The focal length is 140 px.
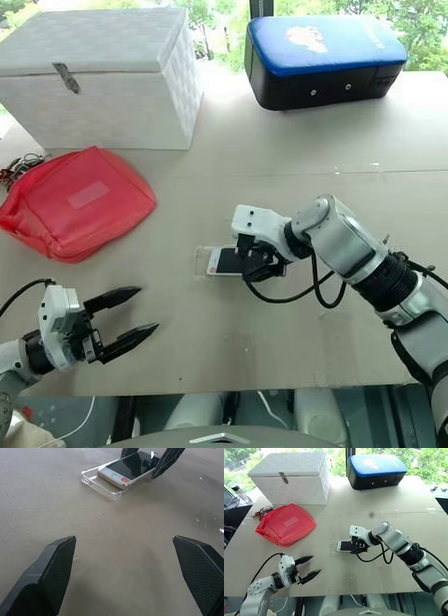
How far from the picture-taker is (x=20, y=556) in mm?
100

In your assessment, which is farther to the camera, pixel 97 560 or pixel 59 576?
pixel 97 560

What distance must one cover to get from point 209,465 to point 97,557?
0.35m

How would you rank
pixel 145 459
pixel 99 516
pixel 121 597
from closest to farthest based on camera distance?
pixel 121 597, pixel 99 516, pixel 145 459

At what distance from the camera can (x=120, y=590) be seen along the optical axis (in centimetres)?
10.1

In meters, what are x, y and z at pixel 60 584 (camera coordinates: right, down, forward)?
(-0.026, 0.027, 0.071)

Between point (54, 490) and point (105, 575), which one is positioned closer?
point (105, 575)

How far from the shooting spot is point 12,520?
0.12m

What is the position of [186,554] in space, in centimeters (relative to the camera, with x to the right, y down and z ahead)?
(4.5, 1.3, 8.4)

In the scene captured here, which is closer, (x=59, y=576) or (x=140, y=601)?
(x=59, y=576)

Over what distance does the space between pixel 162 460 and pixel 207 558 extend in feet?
0.54

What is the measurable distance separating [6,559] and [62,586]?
5.6cm

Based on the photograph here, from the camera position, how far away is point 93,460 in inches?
8.72

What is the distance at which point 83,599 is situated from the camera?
3.56 inches

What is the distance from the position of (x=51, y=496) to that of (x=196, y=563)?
144mm

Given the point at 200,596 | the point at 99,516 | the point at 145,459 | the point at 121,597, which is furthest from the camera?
the point at 145,459

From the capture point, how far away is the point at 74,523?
0.428 feet

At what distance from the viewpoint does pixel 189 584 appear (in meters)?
0.08

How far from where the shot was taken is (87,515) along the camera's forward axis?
141mm

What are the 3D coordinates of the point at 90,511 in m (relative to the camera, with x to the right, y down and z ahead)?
(-0.023, -0.022, 0.146)

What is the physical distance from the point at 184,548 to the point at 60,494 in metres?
0.13

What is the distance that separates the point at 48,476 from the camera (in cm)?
16.9

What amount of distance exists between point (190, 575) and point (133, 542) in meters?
0.06
